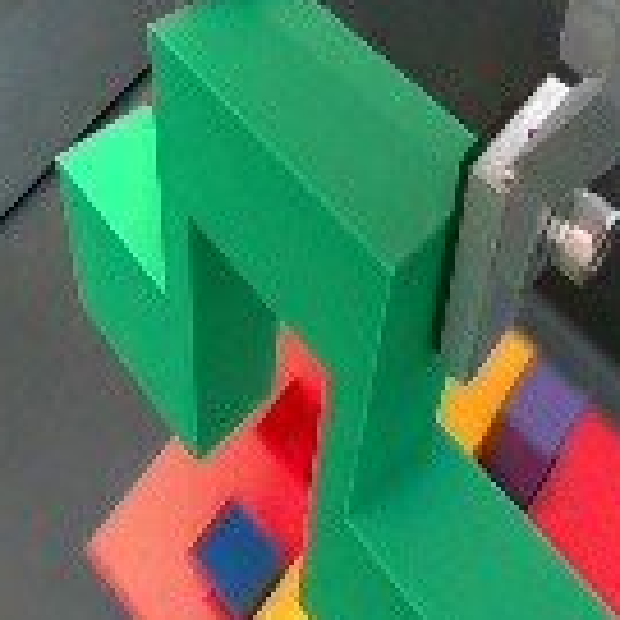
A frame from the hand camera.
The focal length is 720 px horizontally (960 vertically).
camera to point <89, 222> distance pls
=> 20.2 centimeters
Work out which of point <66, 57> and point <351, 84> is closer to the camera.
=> Point <351, 84>
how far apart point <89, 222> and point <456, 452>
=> 11.2 centimeters
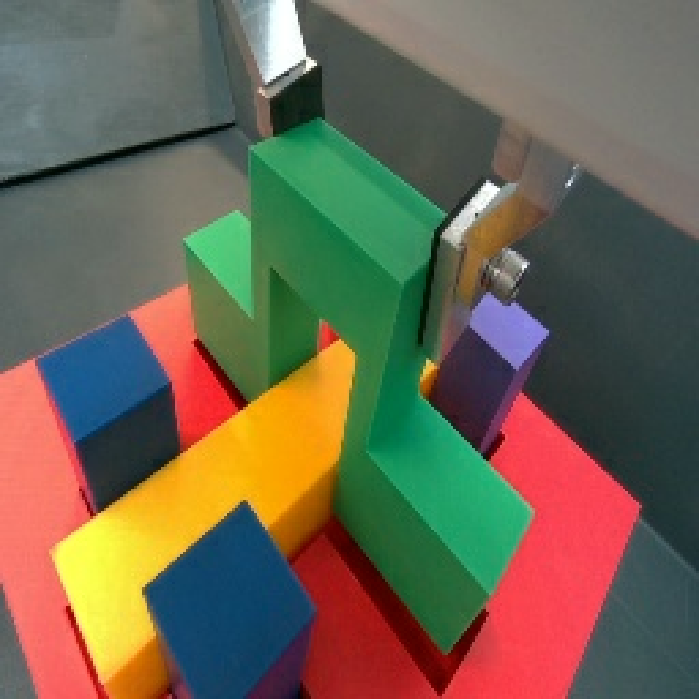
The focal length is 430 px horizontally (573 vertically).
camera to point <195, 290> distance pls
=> 19.5 centimeters
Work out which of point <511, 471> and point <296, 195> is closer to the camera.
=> Point <296, 195>
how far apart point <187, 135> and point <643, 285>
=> 41.9 centimeters
